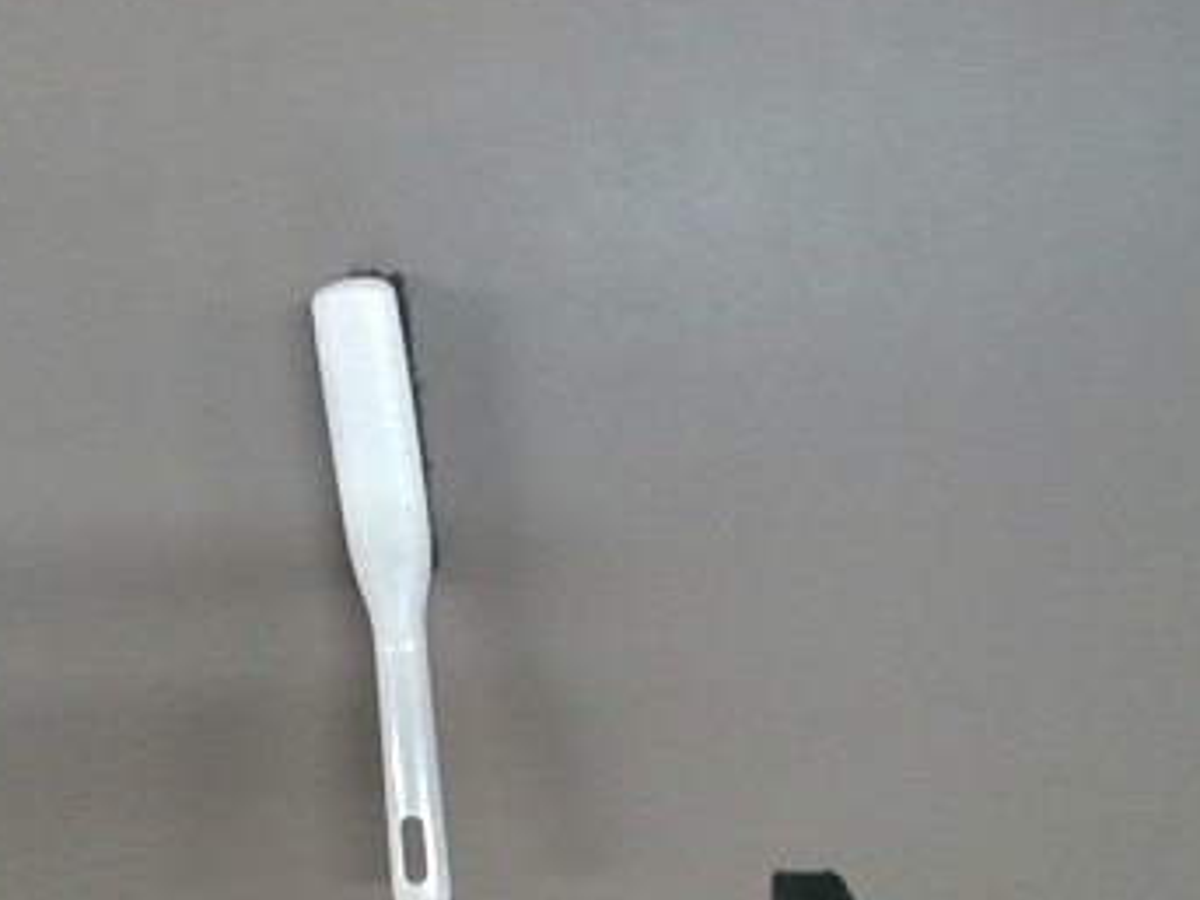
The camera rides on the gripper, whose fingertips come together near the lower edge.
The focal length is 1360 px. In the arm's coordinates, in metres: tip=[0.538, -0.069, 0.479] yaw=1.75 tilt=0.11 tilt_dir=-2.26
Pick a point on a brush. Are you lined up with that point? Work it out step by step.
Brush: at (372, 414)
Spot straight below the gripper: (501, 494)
Gap right in the picture ≈ -0.055 m
Gap up in the picture ≈ 0.040 m
Picture right, in the arm's axes = (cos(yaw), sin(yaw)) = (cos(1.75), sin(1.75)) = (-0.178, 0.984)
Picture up, in the arm's axes = (-sin(yaw), cos(yaw)) = (-0.984, -0.178)
Move = gap right * picture right + gap up * picture up = -0.055 * (-0.178, 0.984) + 0.040 * (-0.984, -0.178) = (-0.030, -0.061) m
Target = tip + move = (0.538, -0.069) + (-0.030, -0.061) = (0.508, -0.130) m
Length of the move = sqrt((-0.030)^2 + (-0.061)^2) = 0.068 m
Lined up (within 0.02 m)? 0.068 >= 0.02, so no
